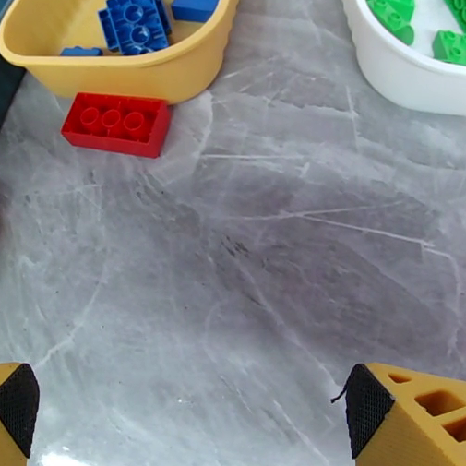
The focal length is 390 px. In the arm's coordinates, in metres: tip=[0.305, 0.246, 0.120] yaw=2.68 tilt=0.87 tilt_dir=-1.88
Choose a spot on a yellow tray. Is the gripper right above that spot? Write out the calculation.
Yellow tray: at (178, 76)
Spot straight below the gripper: (232, 365)
Gap right in the picture ~ -0.020 m
Gap up in the picture ~ 0.157 m
Picture right, in the arm's axes = (cos(yaw), sin(yaw)) = (cos(2.68), sin(2.68)) = (-0.895, 0.445)
Picture up, in the arm's axes = (-sin(yaw), cos(yaw)) = (-0.445, -0.895)
Move = gap right * picture right + gap up * picture up = -0.020 * (-0.895, 0.445) + 0.157 * (-0.445, -0.895) = (-0.052, -0.149) m
New position = tip + move = (0.305, 0.246) + (-0.052, -0.149) = (0.253, 0.097) m
Length of the move = sqrt((-0.052)**2 + (-0.149)**2) = 0.158 m
Lined up (within 0.02 m)? 0.158 >= 0.02, so no
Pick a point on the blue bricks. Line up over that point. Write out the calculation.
Blue bricks: at (137, 14)
Spot straight below the gripper: (232, 365)
Gap right in the picture ~ -0.048 m
Gap up in the picture ~ 0.216 m
Picture right, in the arm's axes = (cos(yaw), sin(yaw)) = (cos(2.68), sin(2.68)) = (-0.895, 0.445)
Picture up, in the arm's axes = (-sin(yaw), cos(yaw)) = (-0.445, -0.895)
Move = gap right * picture right + gap up * picture up = -0.048 * (-0.895, 0.445) + 0.216 * (-0.445, -0.895) = (-0.053, -0.215) m
New position = tip + move = (0.305, 0.246) + (-0.053, -0.215) = (0.252, 0.031) m
Length of the move = sqrt((-0.053)**2 + (-0.215)**2) = 0.221 m
Lined up already (within 0.02 m)? 0.221 >= 0.02, so no
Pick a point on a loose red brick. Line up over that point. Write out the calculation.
Loose red brick: at (115, 124)
Spot straight below the gripper: (232, 365)
Gap right in the picture ~ -0.062 m
Gap up in the picture ~ 0.141 m
Picture right, in the arm's axes = (cos(yaw), sin(yaw)) = (cos(2.68), sin(2.68)) = (-0.895, 0.445)
Picture up, in the arm's axes = (-sin(yaw), cos(yaw)) = (-0.445, -0.895)
Move = gap right * picture right + gap up * picture up = -0.062 * (-0.895, 0.445) + 0.141 * (-0.445, -0.895) = (-0.007, -0.154) m
New position = tip + move = (0.305, 0.246) + (-0.007, -0.154) = (0.298, 0.092) m
Length of the move = sqrt((-0.007)**2 + (-0.154)**2) = 0.154 m
Lined up already (within 0.02 m)? 0.154 >= 0.02, so no
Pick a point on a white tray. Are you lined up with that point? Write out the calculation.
White tray: at (409, 80)
Spot straight below the gripper: (232, 365)
Gap right in the picture ~ 0.117 m
Gap up in the picture ~ 0.145 m
Picture right, in the arm's axes = (cos(yaw), sin(yaw)) = (cos(2.68), sin(2.68)) = (-0.895, 0.445)
Picture up, in the arm's axes = (-sin(yaw), cos(yaw)) = (-0.445, -0.895)
Move = gap right * picture right + gap up * picture up = 0.117 * (-0.895, 0.445) + 0.145 * (-0.445, -0.895) = (-0.169, -0.078) m
New position = tip + move = (0.305, 0.246) + (-0.169, -0.078) = (0.136, 0.168) m
Length of the move = sqrt((-0.169)**2 + (-0.078)**2) = 0.186 m
Lined up (within 0.02 m)? 0.186 >= 0.02, so no
